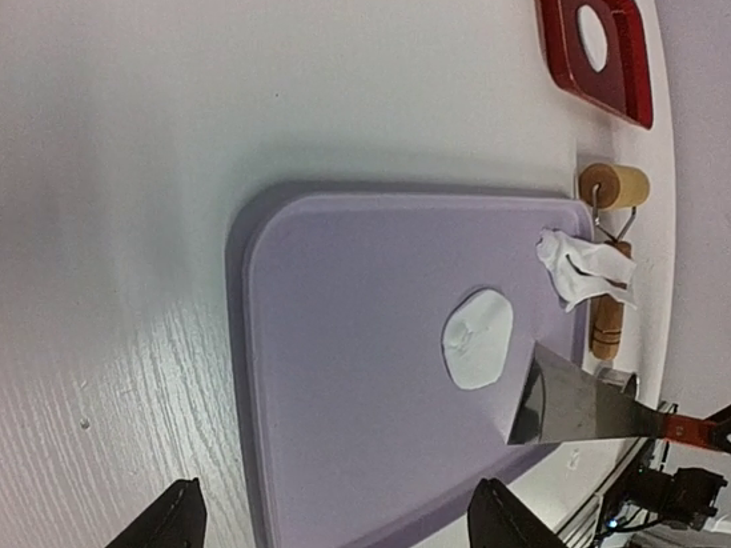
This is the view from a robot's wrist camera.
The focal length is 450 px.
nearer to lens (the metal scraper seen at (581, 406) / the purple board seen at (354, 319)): purple board
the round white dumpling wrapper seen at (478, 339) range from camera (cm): 29
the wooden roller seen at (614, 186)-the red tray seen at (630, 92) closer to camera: wooden roller
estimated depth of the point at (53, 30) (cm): 13
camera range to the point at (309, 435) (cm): 21
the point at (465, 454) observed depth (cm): 30
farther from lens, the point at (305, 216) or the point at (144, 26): point at (305, 216)
